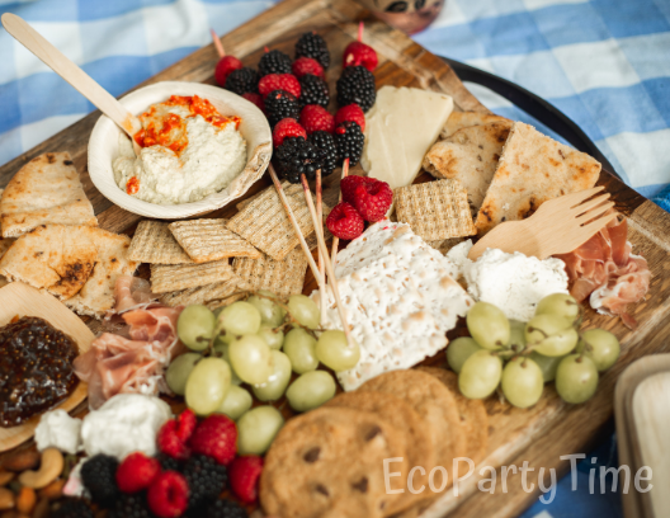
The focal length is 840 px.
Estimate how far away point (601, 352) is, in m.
0.428
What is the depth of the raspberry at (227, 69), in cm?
55.0
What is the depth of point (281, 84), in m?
0.519
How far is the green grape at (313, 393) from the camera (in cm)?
42.7
